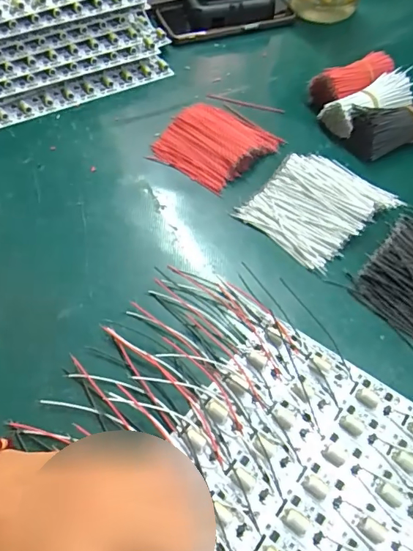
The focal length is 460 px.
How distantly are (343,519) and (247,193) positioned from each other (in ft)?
0.84

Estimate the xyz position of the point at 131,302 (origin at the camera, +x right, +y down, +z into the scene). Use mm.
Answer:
(-55, 19, 332)

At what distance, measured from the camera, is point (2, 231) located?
37.5 centimetres

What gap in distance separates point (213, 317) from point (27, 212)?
0.18 m

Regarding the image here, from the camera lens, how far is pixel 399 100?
44.8 cm

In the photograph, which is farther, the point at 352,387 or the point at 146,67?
the point at 146,67

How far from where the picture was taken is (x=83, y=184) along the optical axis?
15.91 inches

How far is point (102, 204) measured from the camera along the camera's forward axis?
392 mm

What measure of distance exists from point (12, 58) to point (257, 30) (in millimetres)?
288

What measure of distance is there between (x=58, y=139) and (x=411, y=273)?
0.33 m

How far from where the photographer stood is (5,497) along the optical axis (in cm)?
20.1

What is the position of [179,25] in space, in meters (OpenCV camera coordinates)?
(-0.034, -0.305, 0.563)

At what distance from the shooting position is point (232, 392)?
0.30 meters

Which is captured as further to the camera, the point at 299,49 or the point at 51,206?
the point at 299,49

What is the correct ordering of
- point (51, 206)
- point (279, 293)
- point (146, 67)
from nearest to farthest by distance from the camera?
point (279, 293), point (51, 206), point (146, 67)

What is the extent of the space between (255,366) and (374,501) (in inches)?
4.04

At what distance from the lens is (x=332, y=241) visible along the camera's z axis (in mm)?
367

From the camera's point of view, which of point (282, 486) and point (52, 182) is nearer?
point (282, 486)

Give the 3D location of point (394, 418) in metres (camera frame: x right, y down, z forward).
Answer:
(0.118, 0.090, 0.291)

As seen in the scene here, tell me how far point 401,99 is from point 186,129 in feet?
0.69

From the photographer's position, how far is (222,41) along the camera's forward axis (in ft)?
1.80

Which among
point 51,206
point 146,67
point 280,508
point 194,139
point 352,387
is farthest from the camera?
point 146,67

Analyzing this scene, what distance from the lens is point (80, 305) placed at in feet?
1.08
